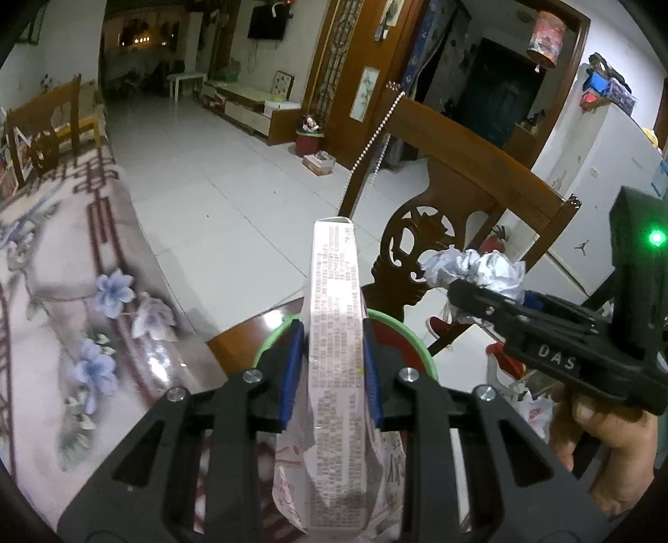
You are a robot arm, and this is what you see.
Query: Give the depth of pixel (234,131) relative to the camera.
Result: 2.33 metres
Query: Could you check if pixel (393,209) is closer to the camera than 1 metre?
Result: No
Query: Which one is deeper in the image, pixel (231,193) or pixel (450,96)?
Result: Pixel (450,96)
